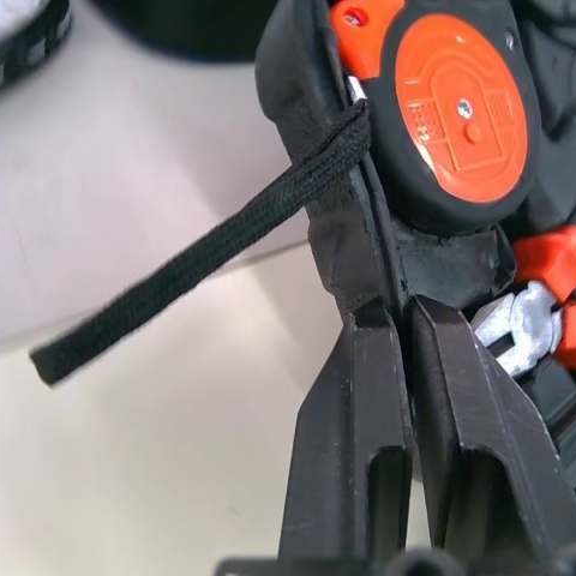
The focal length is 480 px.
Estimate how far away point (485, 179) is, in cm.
11.1
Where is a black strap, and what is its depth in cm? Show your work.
Pixel: (204, 258)
Endpoints: (41, 378), (369, 125)
Apparent size = √((369 − 41)² + (378 − 125)²) = 414 px
Physical size ≈ 7.2 cm
Distance from the camera = focal length × physical size / apparent size = 480 × 7.2 / 414 = 8.3 cm
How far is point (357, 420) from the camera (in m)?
0.062
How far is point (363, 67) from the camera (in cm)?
9.6
